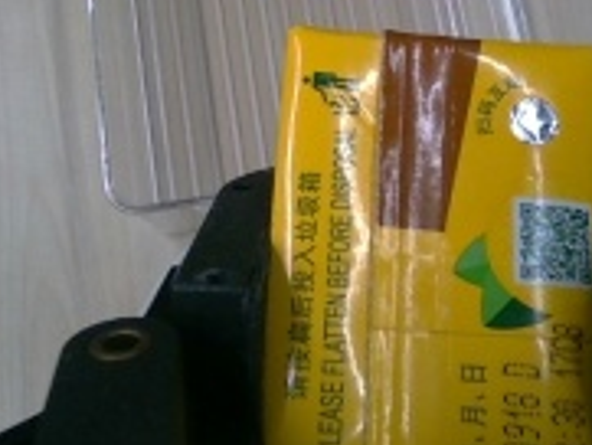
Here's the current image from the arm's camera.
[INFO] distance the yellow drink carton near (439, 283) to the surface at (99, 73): 11.3 in.
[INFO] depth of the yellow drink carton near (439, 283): 2.7 in.
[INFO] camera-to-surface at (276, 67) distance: 12.9 in.
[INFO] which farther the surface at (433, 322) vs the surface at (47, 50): The surface at (47, 50).
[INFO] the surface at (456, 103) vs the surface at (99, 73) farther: The surface at (99, 73).
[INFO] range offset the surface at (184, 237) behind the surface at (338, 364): 9.7 in.
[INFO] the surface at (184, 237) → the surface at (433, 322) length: 10.0 in.
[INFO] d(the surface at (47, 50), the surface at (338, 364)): 11.7 in.
